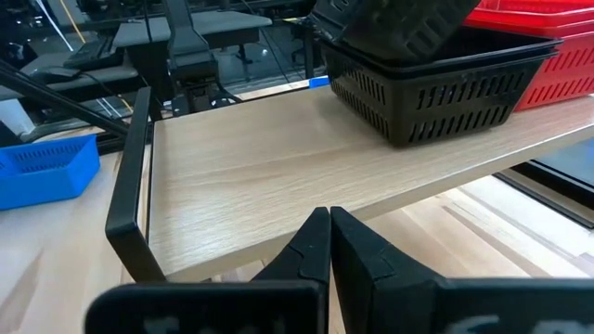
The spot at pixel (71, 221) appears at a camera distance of 0.421 m.
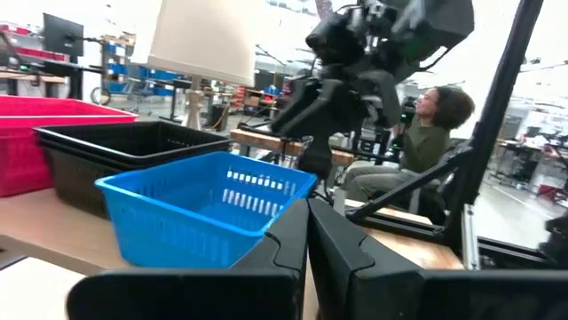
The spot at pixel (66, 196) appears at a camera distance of 0.254 m.
